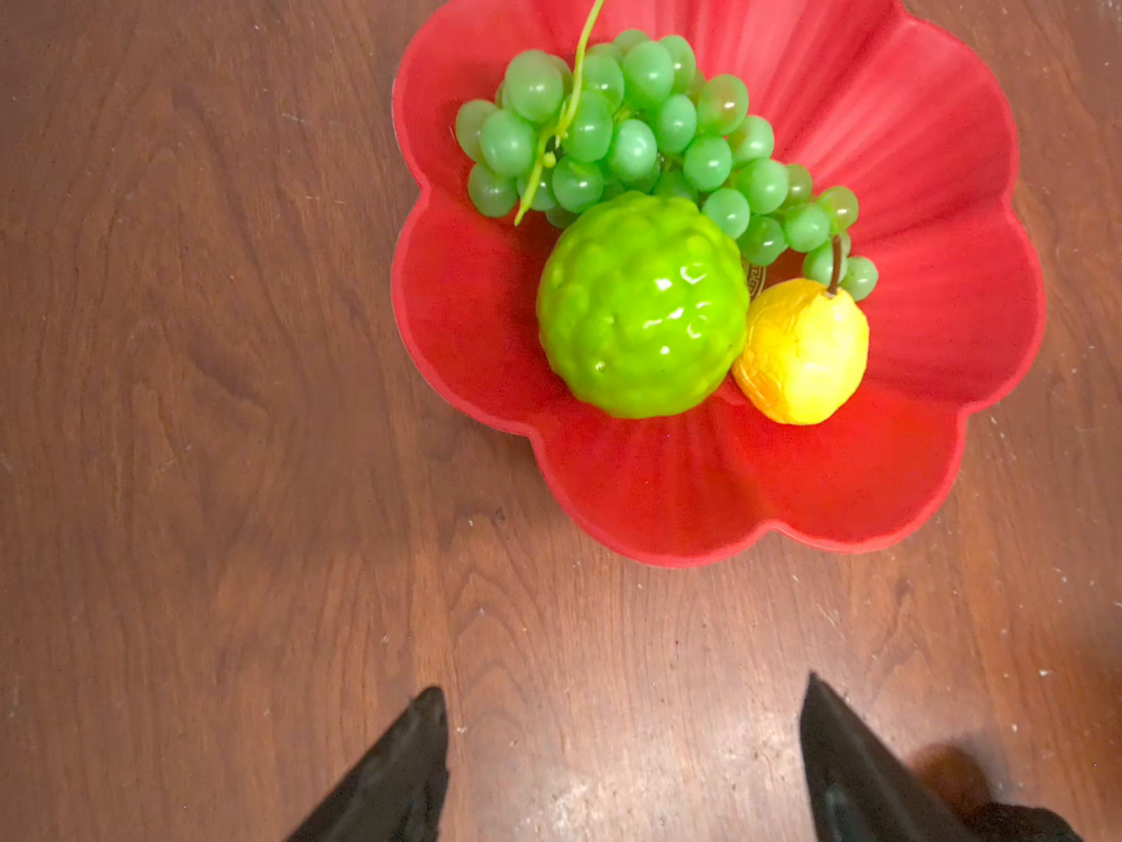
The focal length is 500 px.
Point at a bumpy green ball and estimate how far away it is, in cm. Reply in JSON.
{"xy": [641, 298], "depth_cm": 15.9}
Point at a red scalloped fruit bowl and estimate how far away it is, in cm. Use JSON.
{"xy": [877, 96], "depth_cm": 22.9}
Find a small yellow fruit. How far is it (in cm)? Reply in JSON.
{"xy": [798, 372], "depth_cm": 18.9}
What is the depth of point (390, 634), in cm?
19.6
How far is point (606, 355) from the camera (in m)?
0.168
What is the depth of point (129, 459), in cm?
19.2
